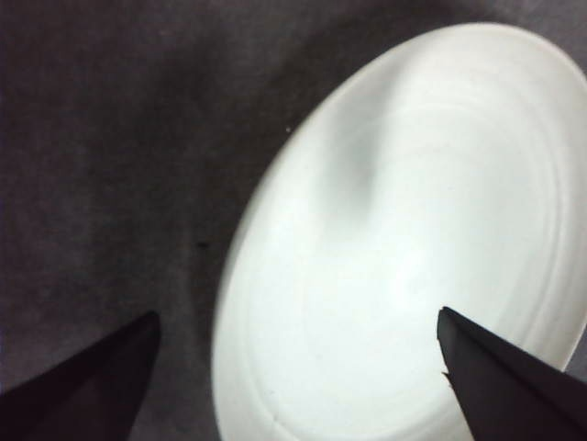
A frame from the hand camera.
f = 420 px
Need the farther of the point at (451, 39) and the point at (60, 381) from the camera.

point at (451, 39)

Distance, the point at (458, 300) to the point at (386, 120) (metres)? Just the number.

0.10

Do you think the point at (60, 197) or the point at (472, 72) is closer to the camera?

point at (60, 197)

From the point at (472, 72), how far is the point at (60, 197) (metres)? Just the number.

0.14

